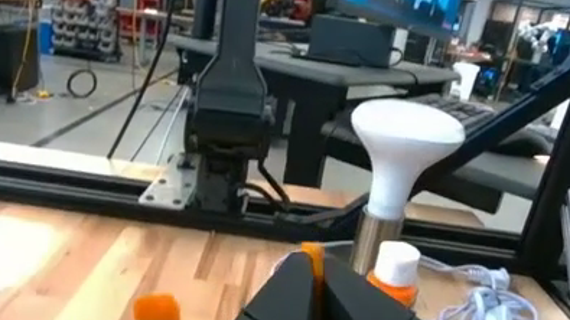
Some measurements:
distance camera to point (217, 244)	47.9 cm
the paintbrush seen at (315, 264) camera depth	10.1 cm
more distant of point (94, 113) / point (384, 214)	Point (94, 113)
distance between the paintbrush seen at (315, 264) and point (217, 244)	39.1 cm
point (42, 240) depth	43.4 cm
